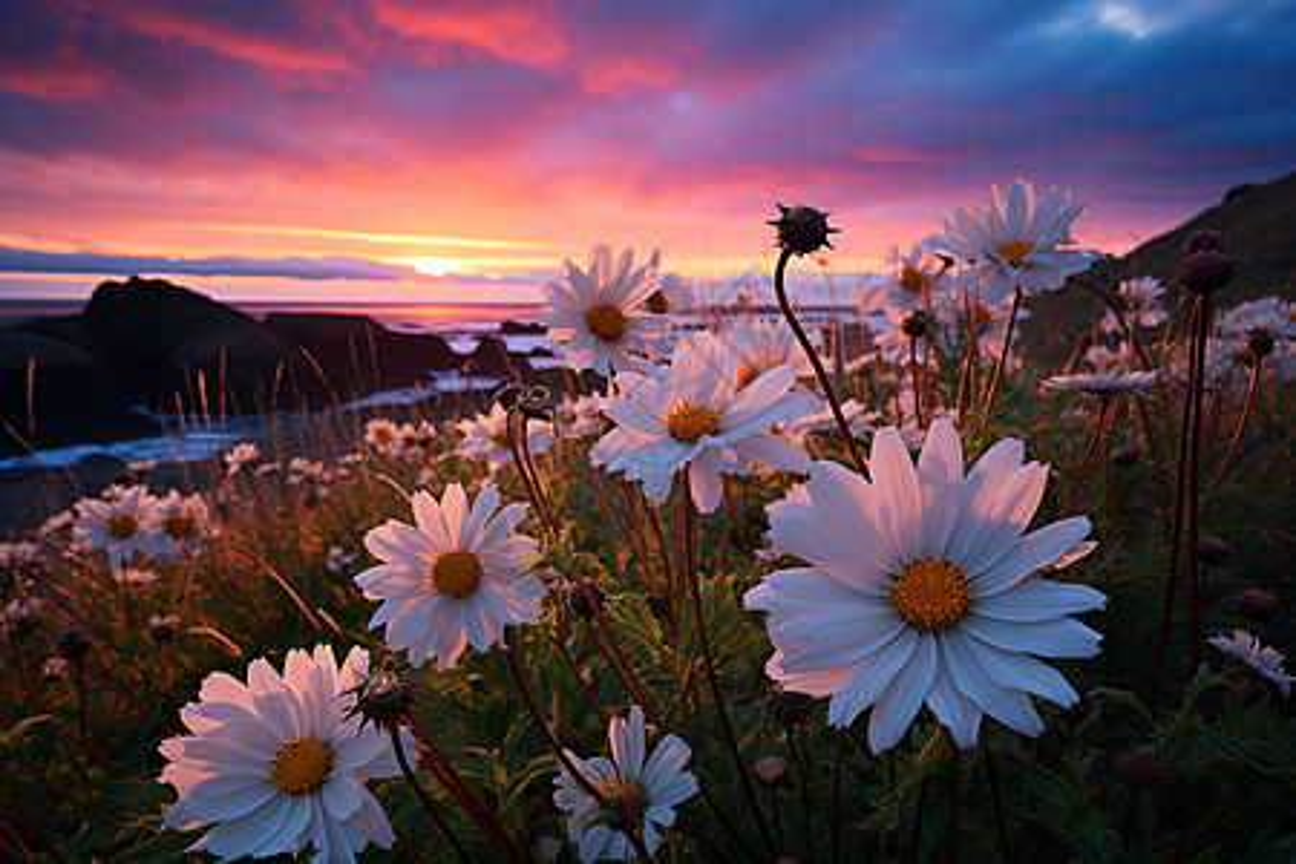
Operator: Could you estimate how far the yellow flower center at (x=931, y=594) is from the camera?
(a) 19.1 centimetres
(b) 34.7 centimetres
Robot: (a)
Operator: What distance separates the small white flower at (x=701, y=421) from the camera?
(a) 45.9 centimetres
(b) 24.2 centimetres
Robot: (b)
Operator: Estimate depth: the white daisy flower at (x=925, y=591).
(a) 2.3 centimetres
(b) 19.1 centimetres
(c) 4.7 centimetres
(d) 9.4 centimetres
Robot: (b)
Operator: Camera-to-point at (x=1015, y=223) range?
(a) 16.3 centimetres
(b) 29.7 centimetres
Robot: (b)
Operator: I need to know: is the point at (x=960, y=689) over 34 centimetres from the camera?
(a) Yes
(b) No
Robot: (b)
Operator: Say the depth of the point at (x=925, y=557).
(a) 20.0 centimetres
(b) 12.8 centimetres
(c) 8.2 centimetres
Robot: (a)
